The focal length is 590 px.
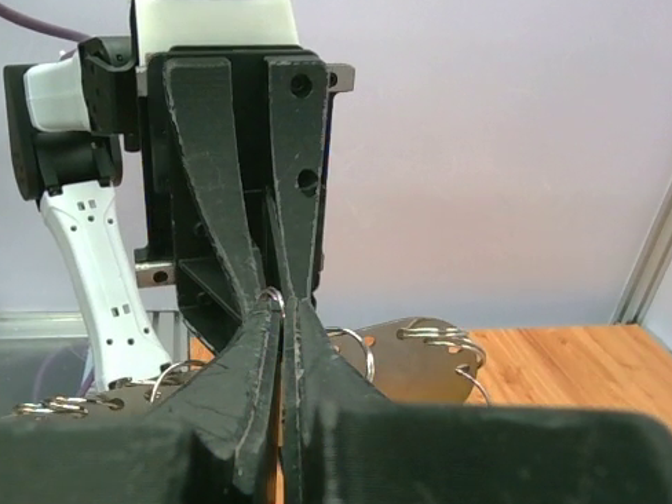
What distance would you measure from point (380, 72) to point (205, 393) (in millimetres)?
706

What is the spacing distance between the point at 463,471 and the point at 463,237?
0.879 metres

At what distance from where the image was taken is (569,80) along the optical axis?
2.650ft

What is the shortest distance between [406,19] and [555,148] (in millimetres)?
290

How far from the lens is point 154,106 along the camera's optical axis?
0.624 ft

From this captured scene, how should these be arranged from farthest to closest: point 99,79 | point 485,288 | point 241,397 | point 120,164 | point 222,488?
point 485,288 → point 120,164 → point 99,79 → point 241,397 → point 222,488

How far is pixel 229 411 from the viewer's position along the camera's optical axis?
0.264 ft

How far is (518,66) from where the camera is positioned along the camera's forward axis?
782 mm

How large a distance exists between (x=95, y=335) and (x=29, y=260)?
12.70 inches

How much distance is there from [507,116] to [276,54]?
2.210ft

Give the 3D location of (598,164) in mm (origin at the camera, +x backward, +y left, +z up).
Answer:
(-883, -374, 126)

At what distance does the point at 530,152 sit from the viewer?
84.8cm

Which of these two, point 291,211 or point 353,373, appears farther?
point 291,211

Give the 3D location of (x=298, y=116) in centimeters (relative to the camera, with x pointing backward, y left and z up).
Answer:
(-19.4, 1.3, 4.5)

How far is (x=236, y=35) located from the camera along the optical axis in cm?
19.9

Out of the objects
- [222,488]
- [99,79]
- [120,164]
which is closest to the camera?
[222,488]

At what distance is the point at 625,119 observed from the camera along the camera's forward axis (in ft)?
2.806

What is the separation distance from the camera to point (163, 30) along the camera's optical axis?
7.53 inches

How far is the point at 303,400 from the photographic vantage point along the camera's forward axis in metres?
0.085

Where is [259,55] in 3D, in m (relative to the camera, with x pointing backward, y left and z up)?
(-0.194, 0.026, 0.065)

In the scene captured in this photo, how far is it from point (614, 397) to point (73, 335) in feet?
2.399

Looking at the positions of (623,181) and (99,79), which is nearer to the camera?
(99,79)

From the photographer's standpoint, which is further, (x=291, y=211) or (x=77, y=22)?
(x=77, y=22)
